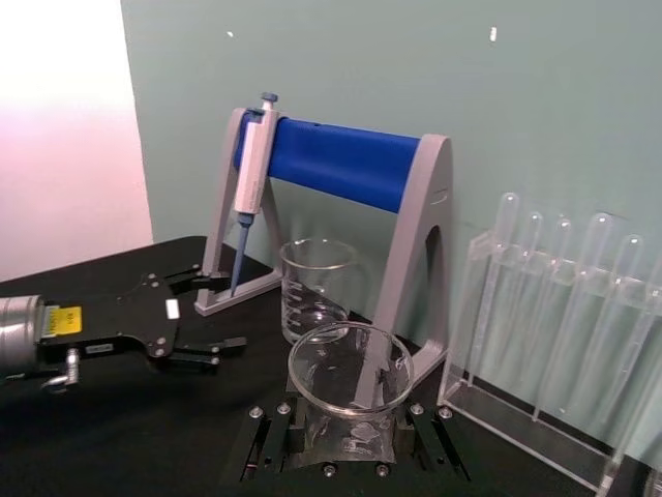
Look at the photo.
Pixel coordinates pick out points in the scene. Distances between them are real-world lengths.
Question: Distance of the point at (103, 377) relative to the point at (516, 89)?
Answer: Roughly 50.5 cm.

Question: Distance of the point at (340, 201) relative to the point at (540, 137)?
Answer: Roughly 26.2 cm.

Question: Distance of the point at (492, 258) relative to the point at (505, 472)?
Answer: Roughly 18.7 cm.

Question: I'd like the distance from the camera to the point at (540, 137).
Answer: Roughly 36.1 cm.

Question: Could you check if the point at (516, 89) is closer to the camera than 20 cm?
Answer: Nope.

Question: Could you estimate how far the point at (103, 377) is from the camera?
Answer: Roughly 43.7 cm.

